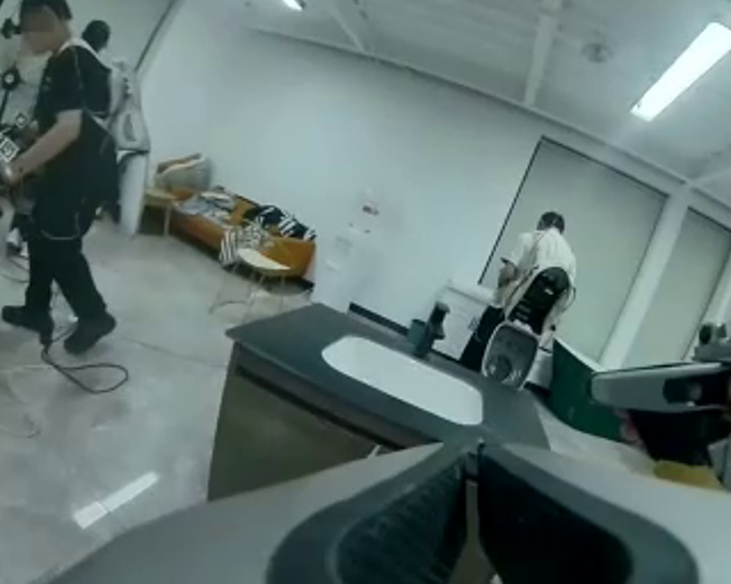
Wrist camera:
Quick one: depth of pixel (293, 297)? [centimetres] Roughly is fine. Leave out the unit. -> 357
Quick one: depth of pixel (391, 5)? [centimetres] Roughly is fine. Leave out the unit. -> 260
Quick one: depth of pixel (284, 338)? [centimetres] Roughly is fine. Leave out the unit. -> 89
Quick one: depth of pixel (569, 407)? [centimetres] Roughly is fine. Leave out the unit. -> 265
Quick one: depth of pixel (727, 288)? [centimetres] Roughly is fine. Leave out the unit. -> 233
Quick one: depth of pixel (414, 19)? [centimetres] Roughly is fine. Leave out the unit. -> 266
